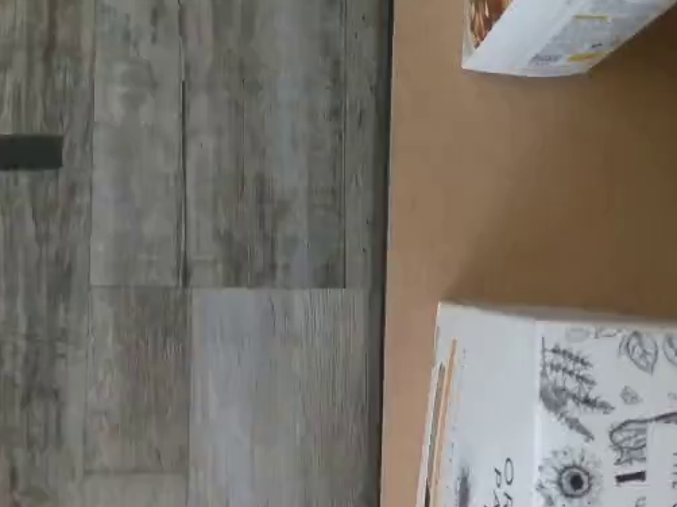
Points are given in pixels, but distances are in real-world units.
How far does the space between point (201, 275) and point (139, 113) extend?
0.312 ft

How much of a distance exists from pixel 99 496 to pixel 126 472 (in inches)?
0.73

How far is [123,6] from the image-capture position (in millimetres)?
454

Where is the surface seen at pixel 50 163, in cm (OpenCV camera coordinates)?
(-15.6, -4.9, 44.9)

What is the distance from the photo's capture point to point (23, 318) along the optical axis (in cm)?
44.4

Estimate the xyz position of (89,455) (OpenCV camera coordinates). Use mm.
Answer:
(-132, 107, 440)

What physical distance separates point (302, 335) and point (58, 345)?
0.427 feet

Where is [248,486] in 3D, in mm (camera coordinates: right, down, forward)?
(-48, 124, 440)

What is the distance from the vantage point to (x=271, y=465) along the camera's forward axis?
44.0 cm

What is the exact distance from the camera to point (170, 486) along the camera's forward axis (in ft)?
1.442

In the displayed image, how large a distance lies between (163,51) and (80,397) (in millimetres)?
192

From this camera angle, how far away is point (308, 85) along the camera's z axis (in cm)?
45.2

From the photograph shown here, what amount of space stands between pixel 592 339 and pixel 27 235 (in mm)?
348

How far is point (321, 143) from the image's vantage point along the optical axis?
450 mm

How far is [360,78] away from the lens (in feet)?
1.486

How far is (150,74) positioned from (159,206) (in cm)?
7.3

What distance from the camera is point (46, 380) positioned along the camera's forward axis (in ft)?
1.452

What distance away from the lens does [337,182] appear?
449 millimetres
